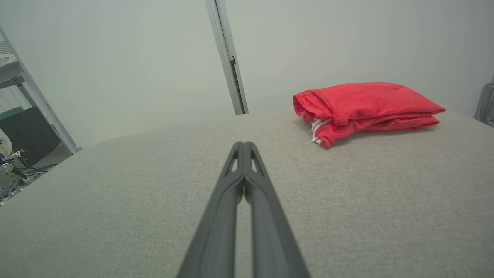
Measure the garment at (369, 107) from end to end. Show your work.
Actual size ≈ 20.8 cm
Edges: (305, 121), (423, 96)
Size in the image = sqrt((423 - 305)^2 + (121 - 96)^2) = 121 px
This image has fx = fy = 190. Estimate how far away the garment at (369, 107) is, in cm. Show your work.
Depth = focal length * actual size / size in the image = 190 * 20.8 / 121 = 32.7 cm
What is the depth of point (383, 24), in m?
0.68
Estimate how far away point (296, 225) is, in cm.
21.7
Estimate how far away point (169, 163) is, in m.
0.38
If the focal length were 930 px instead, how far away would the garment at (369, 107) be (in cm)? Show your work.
Depth = focal length * actual size / size in the image = 930 * 20.8 / 121 = 159.9 cm
